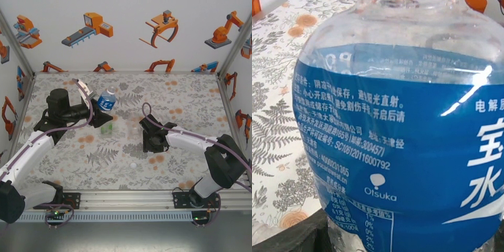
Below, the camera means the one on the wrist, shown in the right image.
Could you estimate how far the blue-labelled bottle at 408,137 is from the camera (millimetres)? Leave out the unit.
58
